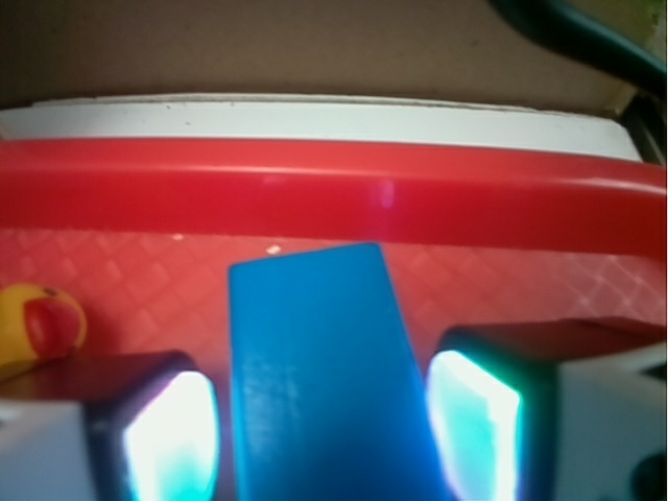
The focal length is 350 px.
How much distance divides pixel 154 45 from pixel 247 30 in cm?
2.8

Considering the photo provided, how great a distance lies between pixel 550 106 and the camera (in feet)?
0.370

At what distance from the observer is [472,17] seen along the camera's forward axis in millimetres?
91

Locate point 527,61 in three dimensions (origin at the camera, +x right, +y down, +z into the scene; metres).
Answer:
(0.066, -0.061, 0.101)

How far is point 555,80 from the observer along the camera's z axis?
10.6 cm

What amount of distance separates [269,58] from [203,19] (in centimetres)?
2.1

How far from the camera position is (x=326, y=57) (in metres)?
0.101

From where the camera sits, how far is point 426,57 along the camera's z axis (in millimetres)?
101

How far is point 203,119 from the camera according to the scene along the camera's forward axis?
10.4 centimetres

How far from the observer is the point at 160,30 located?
0.304ft

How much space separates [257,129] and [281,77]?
0.019 m

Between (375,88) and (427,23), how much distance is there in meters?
0.023

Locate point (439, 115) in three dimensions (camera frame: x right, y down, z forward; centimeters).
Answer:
(4.0, -4.5, 10.9)

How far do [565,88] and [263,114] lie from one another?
100 mm

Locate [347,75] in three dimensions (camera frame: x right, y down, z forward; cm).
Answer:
(0.9, -5.6, 10.6)

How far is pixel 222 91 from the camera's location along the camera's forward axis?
109 mm

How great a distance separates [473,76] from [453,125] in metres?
0.017

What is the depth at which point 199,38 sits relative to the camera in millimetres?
95
